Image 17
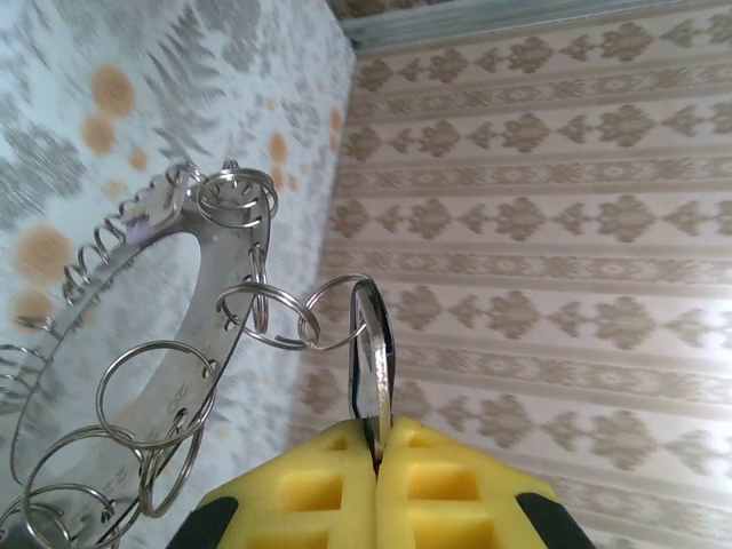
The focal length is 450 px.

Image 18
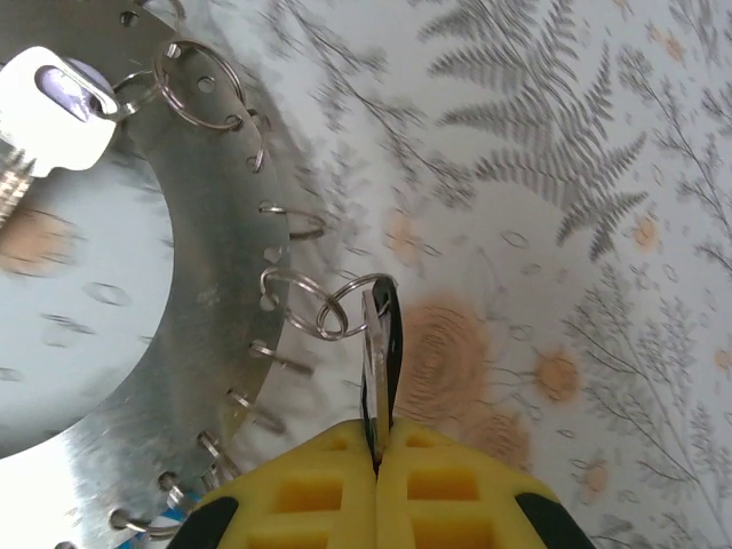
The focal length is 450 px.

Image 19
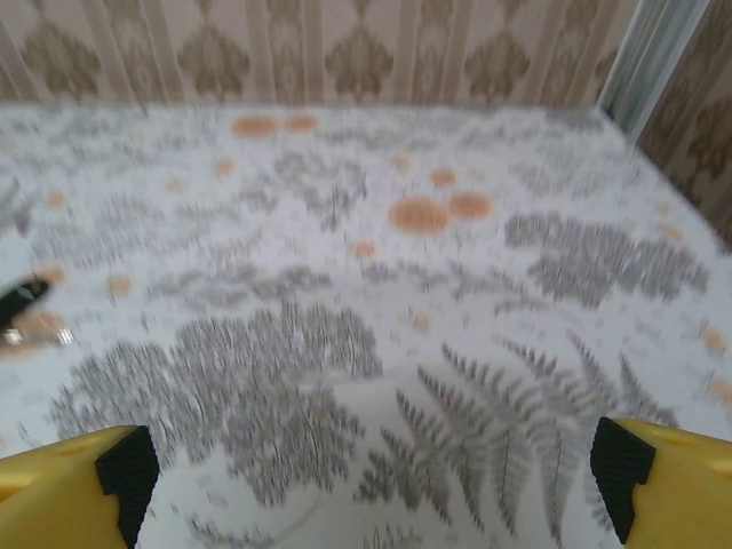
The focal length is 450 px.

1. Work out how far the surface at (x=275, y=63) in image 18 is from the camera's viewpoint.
13.4 cm
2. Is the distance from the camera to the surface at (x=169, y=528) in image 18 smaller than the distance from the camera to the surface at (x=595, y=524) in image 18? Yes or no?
yes
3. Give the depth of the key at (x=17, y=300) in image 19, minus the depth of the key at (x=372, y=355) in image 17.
16.4 cm
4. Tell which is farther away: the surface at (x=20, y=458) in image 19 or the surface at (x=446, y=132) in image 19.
the surface at (x=446, y=132) in image 19
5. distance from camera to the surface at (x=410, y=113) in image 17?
77.0 cm
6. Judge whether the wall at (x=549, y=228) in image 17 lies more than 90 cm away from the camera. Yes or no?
no
